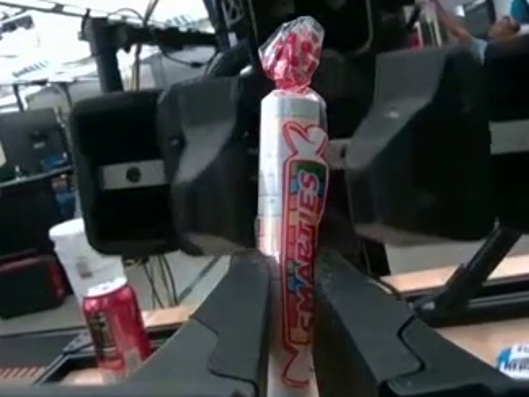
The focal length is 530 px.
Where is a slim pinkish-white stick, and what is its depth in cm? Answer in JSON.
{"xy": [291, 209], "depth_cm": 10.5}
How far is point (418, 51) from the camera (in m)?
0.15
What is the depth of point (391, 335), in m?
0.07
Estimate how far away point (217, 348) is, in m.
0.07
